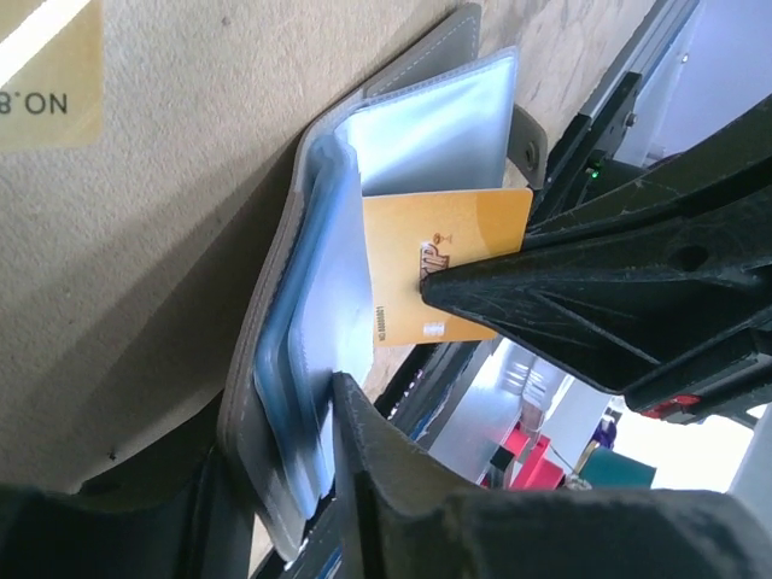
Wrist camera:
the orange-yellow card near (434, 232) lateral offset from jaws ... 44 millimetres right
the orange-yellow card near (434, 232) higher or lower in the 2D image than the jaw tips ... higher
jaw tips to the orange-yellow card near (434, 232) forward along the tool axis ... 46 millimetres
